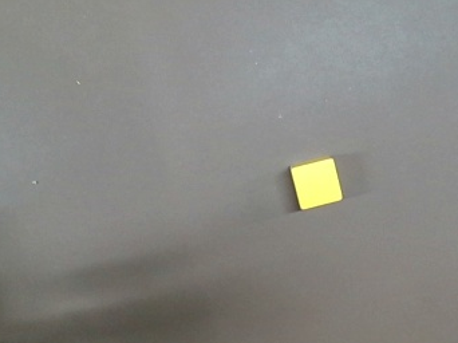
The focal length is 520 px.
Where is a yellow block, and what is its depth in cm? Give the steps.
Pixel: (315, 178)
Opposite edges: (311, 162), (322, 205)
Size in pixels = √((322 - 311)² + (205 - 162)²) = 44 px
Actual size ≈ 5.1 cm
Distance from the camera = focal length × actual size / size in pixels = 520 × 5.1 / 44 = 60.3 cm
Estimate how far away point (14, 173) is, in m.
0.643
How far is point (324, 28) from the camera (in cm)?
61.3
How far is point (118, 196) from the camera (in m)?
0.648
